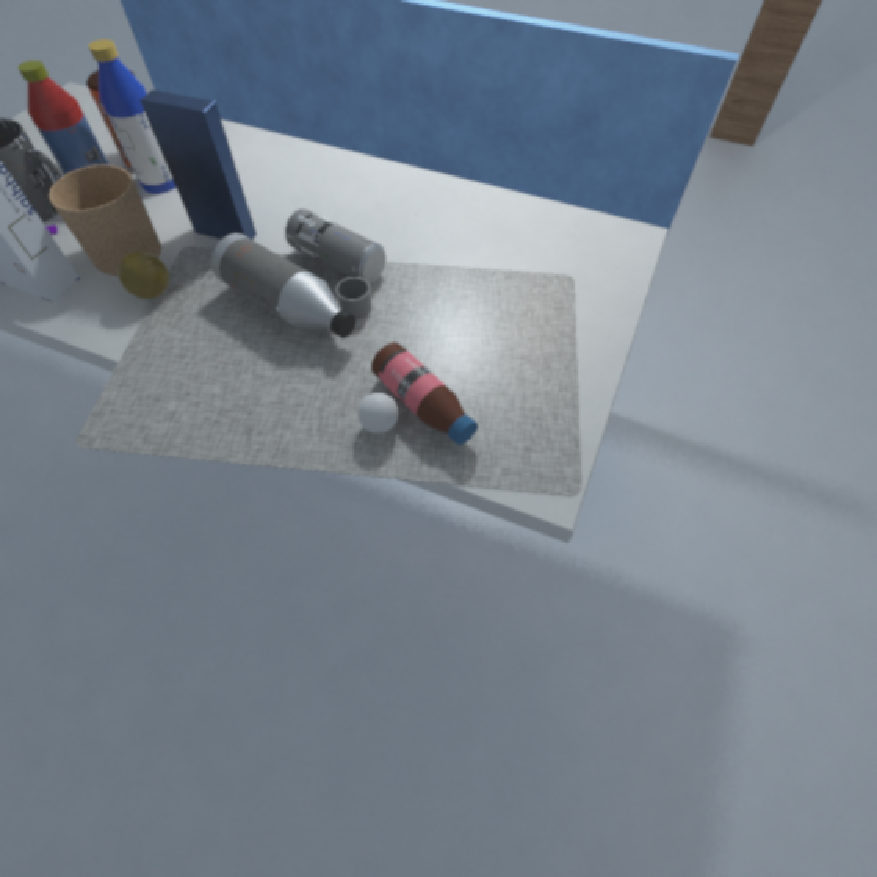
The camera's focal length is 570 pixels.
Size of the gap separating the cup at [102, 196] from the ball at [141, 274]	2 cm
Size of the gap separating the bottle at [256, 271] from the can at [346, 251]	4 cm
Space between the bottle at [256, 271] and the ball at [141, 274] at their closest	6 cm
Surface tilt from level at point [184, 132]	90 deg
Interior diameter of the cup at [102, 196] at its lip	9 cm
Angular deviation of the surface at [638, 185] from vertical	0 deg
